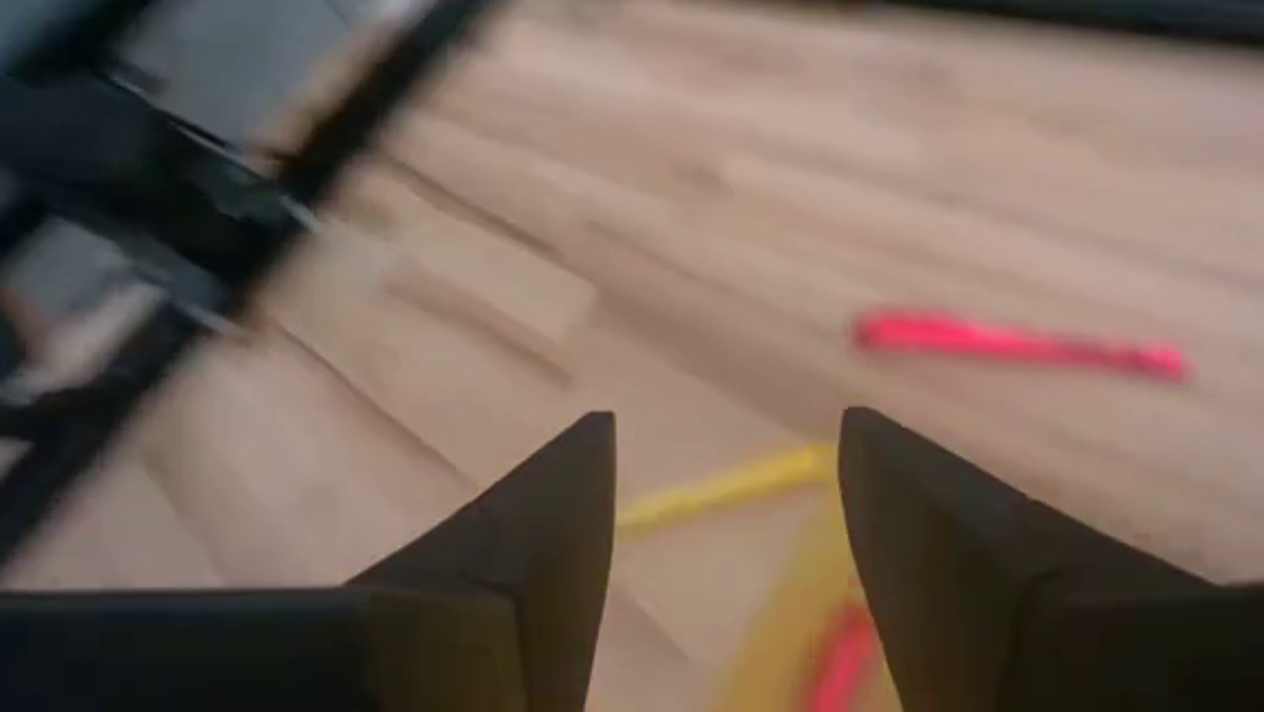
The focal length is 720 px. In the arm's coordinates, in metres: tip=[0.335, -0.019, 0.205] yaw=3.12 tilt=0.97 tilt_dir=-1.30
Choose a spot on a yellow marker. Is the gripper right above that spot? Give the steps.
Yellow marker: pixel (800, 468)
Going straight down, the gripper lands at: (913, 637)
Gap right in the image ~ -0.038 m
Gap up in the image ~ 0.072 m
Image right, in the arm's axes = (cos(yaw), sin(yaw)) = (cos(3.12), sin(3.12)) = (-1.000, 0.022)
Image up, in the arm's axes = (-sin(yaw), cos(yaw)) = (-0.022, -1.000)
Move = gap right * image right + gap up * image up = -0.038 * (-1.000, 0.022) + 0.072 * (-0.022, -1.000) = (0.036, -0.073) m
New position = tip + move = (0.335, -0.019) + (0.036, -0.073) = (0.371, -0.092) m
Length of the move = sqrt(0.036**2 + (-0.073)**2) = 0.081 m
Lined up (within 0.02 m)? 0.081 >= 0.02, so no
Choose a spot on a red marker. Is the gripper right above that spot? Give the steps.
Red marker: pixel (889, 330)
Going straight down, the gripper lands at: (913, 637)
Gap right in the image ~ 0.012 m (measured parallel to the ground, though from here the point appears left of the landing spot)
Gap up in the image ~ 0.138 m
Image right, in the arm's axes = (cos(yaw), sin(yaw)) = (cos(3.12), sin(3.12)) = (-1.000, 0.022)
Image up, in the arm's axes = (-sin(yaw), cos(yaw)) = (-0.022, -1.000)
Move = gap right * image right + gap up * image up = 0.012 * (-1.000, 0.022) + 0.138 * (-0.022, -1.000) = (-0.015, -0.138) m
New position = tip + move = (0.335, -0.019) + (-0.015, -0.138) = (0.320, -0.157) m
Length of the move = sqrt((-0.015)**2 + (-0.138)**2) = 0.139 m
Lined up (within 0.02 m)? 0.139 >= 0.02, so no
